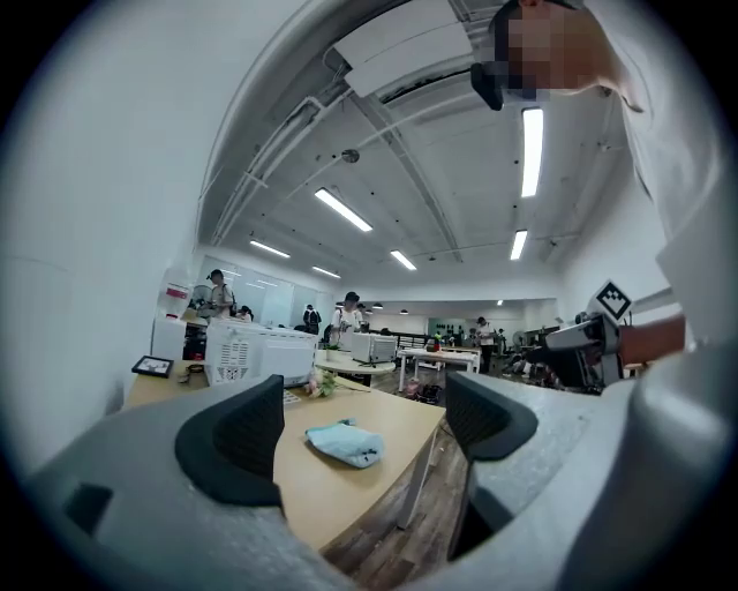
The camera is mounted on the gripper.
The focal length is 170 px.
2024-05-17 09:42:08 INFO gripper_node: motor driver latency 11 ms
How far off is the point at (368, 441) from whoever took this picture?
about 0.34 m
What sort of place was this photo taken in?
It is a large indoor workspace with white walls and several tables.
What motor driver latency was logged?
11 ms
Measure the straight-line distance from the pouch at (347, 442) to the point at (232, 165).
about 3.88 m
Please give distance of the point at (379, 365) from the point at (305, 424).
about 1.17 m
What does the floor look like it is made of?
It looks like wood planks, or something with a wood-plank pattern.
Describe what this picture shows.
Seen between two dark gripper jaws, a light blue cloth-like item lies on a table near a white appliance, with people standing further back in the room.
